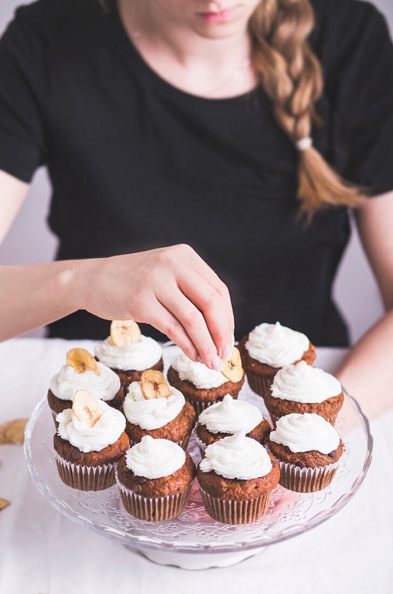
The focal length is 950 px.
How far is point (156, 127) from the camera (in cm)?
111.1
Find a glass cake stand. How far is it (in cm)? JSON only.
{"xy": [195, 521], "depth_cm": 81.2}
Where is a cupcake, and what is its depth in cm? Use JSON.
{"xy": [89, 443], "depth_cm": 83.1}
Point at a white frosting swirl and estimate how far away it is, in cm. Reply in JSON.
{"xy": [237, 458], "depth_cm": 80.5}
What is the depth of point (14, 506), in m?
0.854
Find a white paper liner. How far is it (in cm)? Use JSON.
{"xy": [153, 504], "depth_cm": 79.7}
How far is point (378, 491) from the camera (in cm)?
86.9
